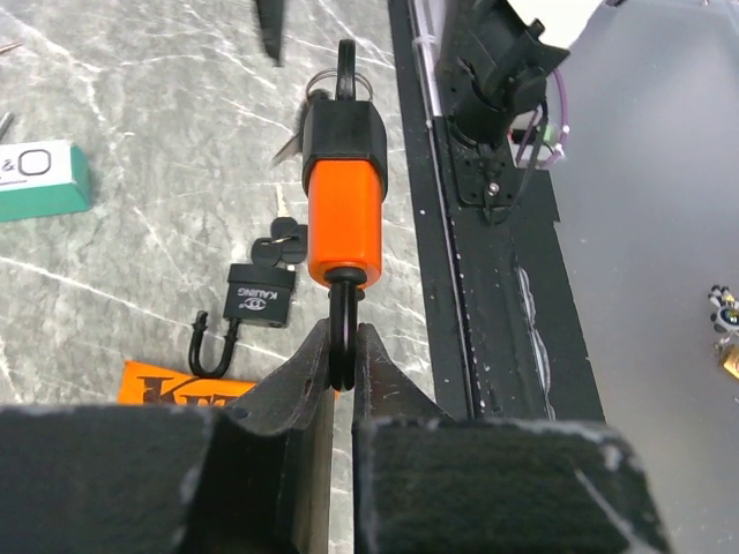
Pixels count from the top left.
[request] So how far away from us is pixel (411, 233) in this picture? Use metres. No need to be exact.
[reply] approx. 0.45m
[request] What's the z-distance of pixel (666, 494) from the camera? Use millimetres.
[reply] approx. 393mm
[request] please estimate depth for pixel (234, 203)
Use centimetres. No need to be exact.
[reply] approx. 43cm
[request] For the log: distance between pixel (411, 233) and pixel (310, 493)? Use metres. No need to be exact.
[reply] approx. 0.40m
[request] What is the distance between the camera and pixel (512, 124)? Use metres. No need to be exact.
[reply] approx. 0.50m
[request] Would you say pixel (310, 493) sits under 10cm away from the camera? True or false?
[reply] true
